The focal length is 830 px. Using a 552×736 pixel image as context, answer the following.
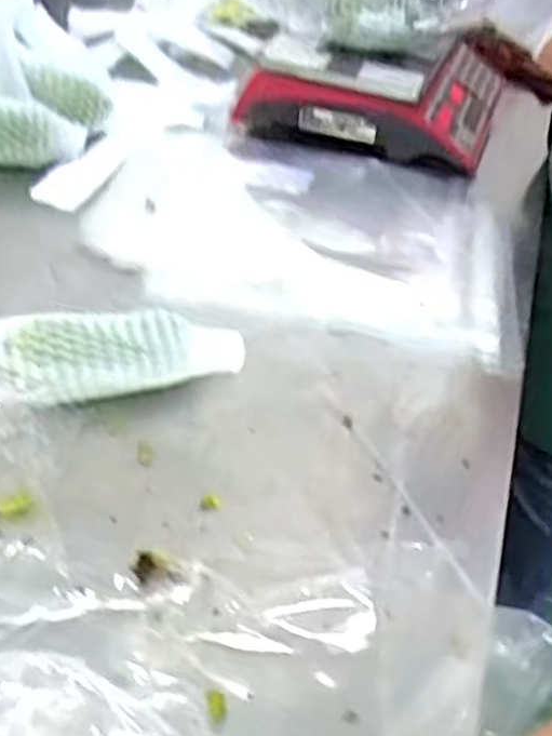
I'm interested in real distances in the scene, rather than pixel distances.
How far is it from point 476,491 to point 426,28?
0.698 metres

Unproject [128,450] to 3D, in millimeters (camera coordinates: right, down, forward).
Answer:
(-130, 73, 730)

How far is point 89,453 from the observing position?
0.710 meters

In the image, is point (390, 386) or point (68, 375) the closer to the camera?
point (68, 375)

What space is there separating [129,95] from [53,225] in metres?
0.315

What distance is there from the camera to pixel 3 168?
1090 mm

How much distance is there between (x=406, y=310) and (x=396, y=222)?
0.184m

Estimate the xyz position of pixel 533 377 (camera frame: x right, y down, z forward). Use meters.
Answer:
(0.372, 0.017, 1.211)

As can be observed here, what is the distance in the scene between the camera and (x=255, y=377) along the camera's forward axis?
824 mm

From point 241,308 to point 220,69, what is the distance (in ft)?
2.126

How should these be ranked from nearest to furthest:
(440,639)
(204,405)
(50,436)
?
(440,639) < (50,436) < (204,405)

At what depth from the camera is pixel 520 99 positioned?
147.2cm

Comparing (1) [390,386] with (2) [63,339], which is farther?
(1) [390,386]

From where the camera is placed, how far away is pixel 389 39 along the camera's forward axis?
1170 millimetres

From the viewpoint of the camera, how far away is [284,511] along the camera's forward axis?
2.214 ft

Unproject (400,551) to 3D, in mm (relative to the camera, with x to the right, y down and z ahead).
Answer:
(101, 149, 662)

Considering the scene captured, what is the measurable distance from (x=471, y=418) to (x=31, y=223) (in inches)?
22.40

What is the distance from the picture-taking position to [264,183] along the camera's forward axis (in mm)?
1086

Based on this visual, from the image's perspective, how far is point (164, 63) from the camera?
1.308 m

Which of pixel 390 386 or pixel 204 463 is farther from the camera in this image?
pixel 390 386

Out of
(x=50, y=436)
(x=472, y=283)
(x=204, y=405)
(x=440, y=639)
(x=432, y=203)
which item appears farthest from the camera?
(x=432, y=203)

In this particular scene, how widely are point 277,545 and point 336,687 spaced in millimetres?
119

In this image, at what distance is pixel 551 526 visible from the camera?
4.447ft
